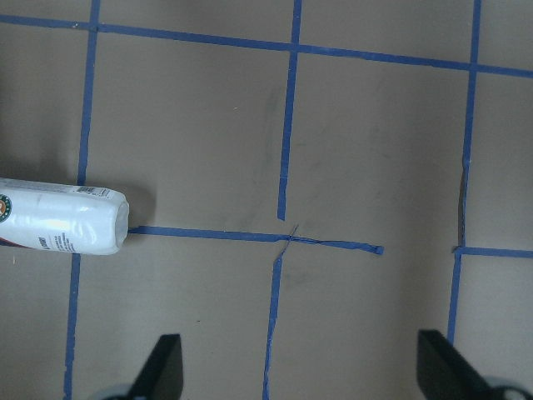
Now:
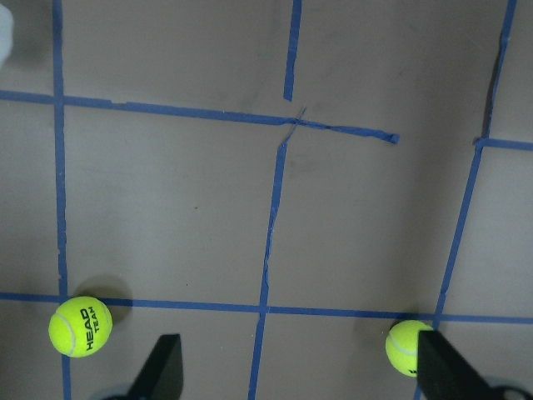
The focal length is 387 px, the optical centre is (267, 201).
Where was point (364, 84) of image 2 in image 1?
[348, 204]
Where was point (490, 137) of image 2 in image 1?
[467, 245]
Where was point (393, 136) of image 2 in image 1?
[378, 248]
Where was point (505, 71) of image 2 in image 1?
[471, 188]
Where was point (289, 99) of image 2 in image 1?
[282, 219]
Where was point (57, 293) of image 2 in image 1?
out of view
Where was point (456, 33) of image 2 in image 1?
[424, 159]
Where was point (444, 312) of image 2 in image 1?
out of view
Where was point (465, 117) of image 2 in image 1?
[442, 229]
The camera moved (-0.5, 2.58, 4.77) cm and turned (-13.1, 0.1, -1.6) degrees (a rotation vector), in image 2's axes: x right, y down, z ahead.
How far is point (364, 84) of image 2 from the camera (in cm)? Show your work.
Match in image 1: (348, 204)
Lens distortion: small
Without the rotation = (348, 204) rotated by (13.1, -0.1, 1.6) degrees = (350, 116)
Shift in y = 116 - 84 = 32 px
Pixels from centre = 116 - 201 = -85 px
Depth = (focal length × move down - pixels from centre × move ahead) / shift = (387 × 2.58 - (-85) × 4.77) / 32 = (998.46 - (-405.45)) / 32 = 1403.91 / 32 = 43.9 cm
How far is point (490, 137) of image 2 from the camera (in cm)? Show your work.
Match in image 1: (467, 245)
Lens distortion: small
Without the rotation = (467, 245) rotated by (13.1, -0.1, 1.6) degrees = (466, 162)
Shift in y = 162 - 137 = 25 px
Pixels from centre = 162 - 201 = -39 px
Depth = (focal length × move down - pixels from centre × move ahead) / shift = (387 × 2.58 - (-39) × 4.77) / 25 = (998.46 - (-186.03)) / 25 = 1184.49 / 25 = 47.4 cm
